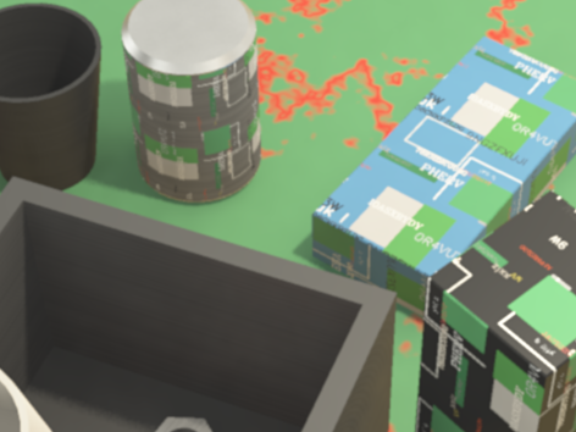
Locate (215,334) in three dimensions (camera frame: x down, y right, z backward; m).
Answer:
(0.059, -0.036, -0.782)

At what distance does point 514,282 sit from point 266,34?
41.1 cm

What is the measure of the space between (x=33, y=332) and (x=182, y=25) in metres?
0.186

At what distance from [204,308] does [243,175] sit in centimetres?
16.4

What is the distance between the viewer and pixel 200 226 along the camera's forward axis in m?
0.910

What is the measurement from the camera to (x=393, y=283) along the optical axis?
2.821 feet

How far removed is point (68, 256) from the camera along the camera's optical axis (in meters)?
0.783

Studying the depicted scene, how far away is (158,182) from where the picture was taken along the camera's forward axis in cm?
91.6

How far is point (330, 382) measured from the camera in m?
0.689

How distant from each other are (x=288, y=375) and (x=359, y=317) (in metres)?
0.084

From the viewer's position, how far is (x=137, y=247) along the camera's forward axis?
0.754m

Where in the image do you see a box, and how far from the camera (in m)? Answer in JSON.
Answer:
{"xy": [454, 170], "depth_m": 0.886}

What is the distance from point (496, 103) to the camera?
3.024 feet

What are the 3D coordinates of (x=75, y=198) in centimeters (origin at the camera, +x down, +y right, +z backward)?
(-0.9, -10.3, -76.4)

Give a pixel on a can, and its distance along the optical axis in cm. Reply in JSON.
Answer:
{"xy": [193, 92], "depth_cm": 85.1}

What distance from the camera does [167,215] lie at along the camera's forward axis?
916mm
